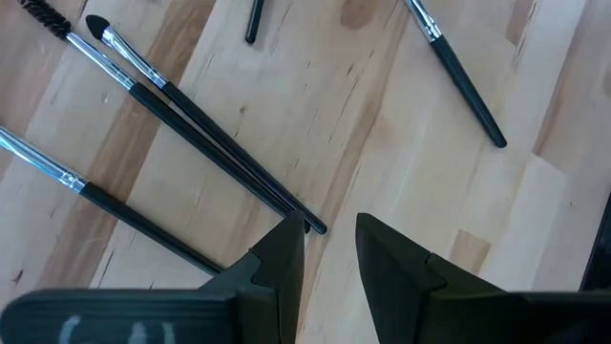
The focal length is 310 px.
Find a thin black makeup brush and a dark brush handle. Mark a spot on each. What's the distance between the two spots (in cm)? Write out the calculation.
Thin black makeup brush: pixel (102, 32), depth ≈ 12.6 cm
Dark brush handle: pixel (442, 48), depth ≈ 17.8 cm
Difference in the image plane ≈ 16.3 cm
Depth difference = 17.8 − 12.6 = 5.2 cm
Total distance = √(difference in the image plane² + depth difference²) = √(16.3² + 5.2²) = 17.1 cm
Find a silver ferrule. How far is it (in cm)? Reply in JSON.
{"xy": [102, 61], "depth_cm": 12.7}
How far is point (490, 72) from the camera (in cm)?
19.7
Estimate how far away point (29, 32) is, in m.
0.121
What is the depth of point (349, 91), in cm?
16.6
